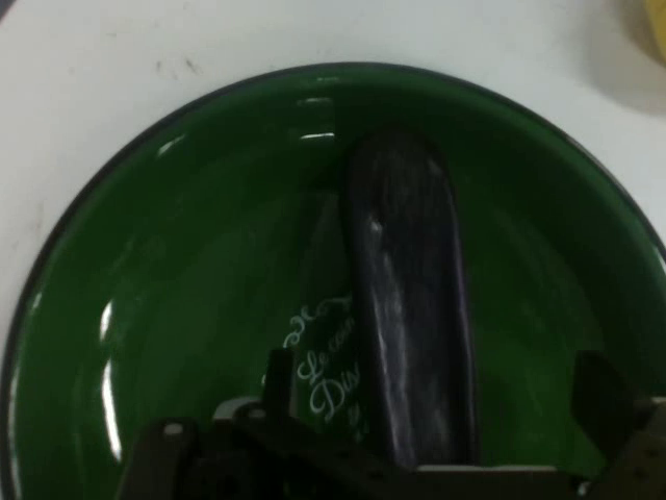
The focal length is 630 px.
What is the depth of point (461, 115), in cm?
22.4
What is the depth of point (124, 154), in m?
0.22
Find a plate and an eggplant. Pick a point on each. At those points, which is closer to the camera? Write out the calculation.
Plate: pixel (135, 311), depth ≈ 22.8 cm
Eggplant: pixel (409, 311), depth ≈ 19.9 cm
Depths: 19.9 < 22.8
Answer: eggplant
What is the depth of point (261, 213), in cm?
23.8
